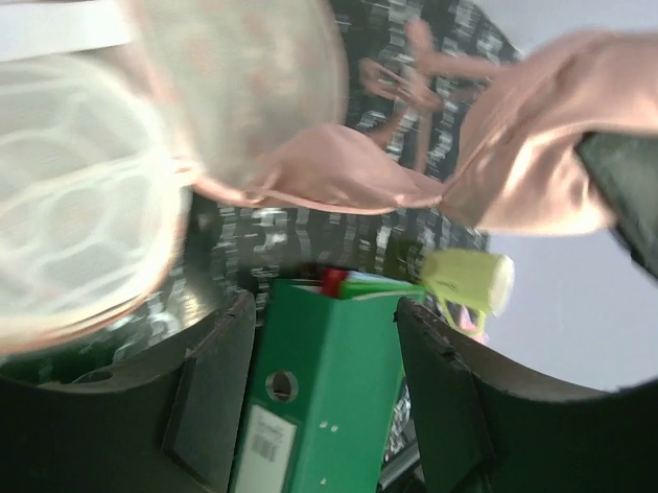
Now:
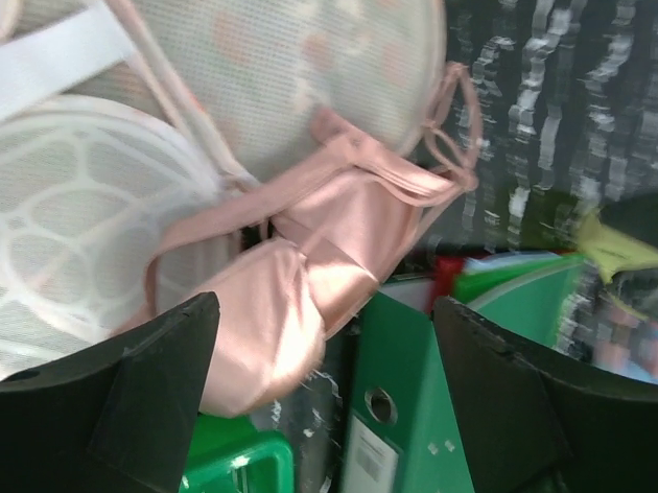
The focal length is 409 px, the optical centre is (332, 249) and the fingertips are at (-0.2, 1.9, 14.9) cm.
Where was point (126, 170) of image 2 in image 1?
[100, 133]
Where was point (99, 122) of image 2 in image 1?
[93, 86]
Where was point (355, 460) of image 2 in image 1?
[251, 448]
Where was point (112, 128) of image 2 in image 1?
[101, 94]
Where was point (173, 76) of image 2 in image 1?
[155, 70]
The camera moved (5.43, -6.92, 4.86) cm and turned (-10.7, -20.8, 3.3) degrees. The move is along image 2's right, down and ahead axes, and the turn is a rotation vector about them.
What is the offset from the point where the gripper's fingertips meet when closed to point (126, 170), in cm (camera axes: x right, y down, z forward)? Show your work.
In image 1: (100, 133)
Lens distortion: small
With the camera's turn undone = (100, 133) rotated by (10.7, 20.8, -3.3) degrees = (253, 75)
Parallax in x = 253 - 126 = 127 px
Pixels from centre = 253 - 332 = -79 px
Depth = (focal length * move right - pixels from centre * move ahead) / parallax = (409 * 5.43 - (-79) * 4.86) / 127 = (2220.87 - (-383.94)) / 127 = 2604.81 / 127 = 20.5 cm
Right of the camera = (x - centre x) * depth / focal length = (126 - 332) * 20.5 / 409 = -10.3 cm
Down from the camera = (y - centre y) * depth / focal length = (170 - 249) * 20.5 / 409 = -4.0 cm
Offset = (right, down, depth) - fingertips = (-10.3, -4.0, 20.5) - (-0.2, 1.9, 14.9) = (-10.1, -5.9, 5.6) cm
Between the fingers? no
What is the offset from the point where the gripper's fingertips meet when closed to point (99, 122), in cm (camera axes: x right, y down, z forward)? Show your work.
In image 1: (93, 86)
Lens distortion: small
With the camera's turn undone = (93, 86) rotated by (10.7, 20.8, -3.3) degrees = (242, 29)
Parallax in x = 242 - 99 = 143 px
Pixels from centre = 242 - 332 = -90 px
Depth = (focal length * move right - pixels from centre * move ahead) / parallax = (409 * 5.43 - (-90) * 4.86) / 143 = (2220.87 - (-437.4)) / 143 = 2658.27 / 143 = 18.6 cm
Right of the camera = (x - centre x) * depth / focal length = (99 - 332) * 18.6 / 409 = -10.6 cm
Down from the camera = (y - centre y) * depth / focal length = (122 - 249) * 18.6 / 409 = -5.8 cm
Offset = (right, down, depth) - fingertips = (-10.6, -5.8, 18.6) - (-0.2, 1.9, 14.9) = (-10.4, -7.7, 3.7) cm
Between the fingers? no
